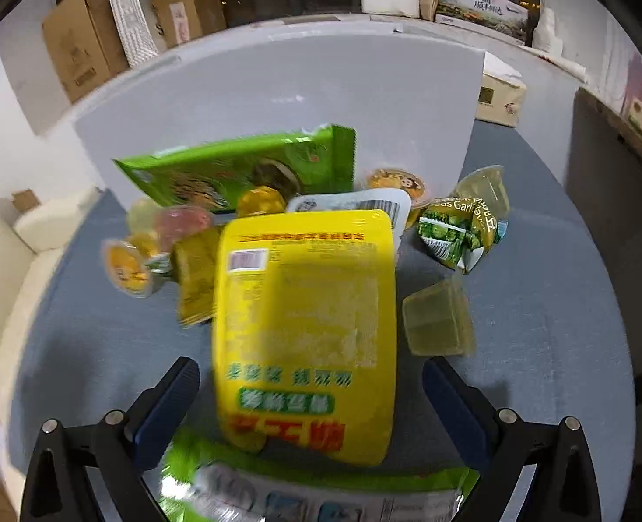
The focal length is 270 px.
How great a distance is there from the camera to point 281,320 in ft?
0.350

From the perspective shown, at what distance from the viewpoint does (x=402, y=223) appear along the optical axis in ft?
0.437

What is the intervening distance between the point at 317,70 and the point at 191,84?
7.2 centimetres

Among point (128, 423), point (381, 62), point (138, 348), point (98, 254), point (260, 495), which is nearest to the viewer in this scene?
point (128, 423)

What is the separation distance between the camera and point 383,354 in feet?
0.330

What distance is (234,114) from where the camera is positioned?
138 millimetres

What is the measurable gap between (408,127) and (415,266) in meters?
0.085

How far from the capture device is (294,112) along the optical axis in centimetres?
13.9

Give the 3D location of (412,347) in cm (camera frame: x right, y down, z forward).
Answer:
(4.5, 4.1, 12.0)

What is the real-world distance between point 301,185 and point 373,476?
15.7 cm

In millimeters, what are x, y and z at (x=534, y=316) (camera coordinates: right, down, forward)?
(133, 31, 126)

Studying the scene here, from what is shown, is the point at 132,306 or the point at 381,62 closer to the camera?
the point at 381,62

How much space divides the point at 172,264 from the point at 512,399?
19.6 cm

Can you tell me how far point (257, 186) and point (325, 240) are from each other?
6.3 centimetres

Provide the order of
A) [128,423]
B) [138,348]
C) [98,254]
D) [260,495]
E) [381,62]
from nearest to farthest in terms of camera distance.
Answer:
[128,423], [260,495], [381,62], [138,348], [98,254]

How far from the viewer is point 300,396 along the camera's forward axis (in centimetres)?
9.3

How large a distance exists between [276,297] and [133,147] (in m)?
0.155

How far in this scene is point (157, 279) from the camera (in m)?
0.157

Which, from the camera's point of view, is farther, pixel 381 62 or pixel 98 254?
pixel 98 254

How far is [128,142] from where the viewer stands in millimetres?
142

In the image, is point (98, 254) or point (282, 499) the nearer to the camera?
point (282, 499)

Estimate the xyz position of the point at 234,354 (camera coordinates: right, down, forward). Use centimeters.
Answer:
(-3.5, 3.8, 10.1)

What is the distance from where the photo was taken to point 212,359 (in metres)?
0.128
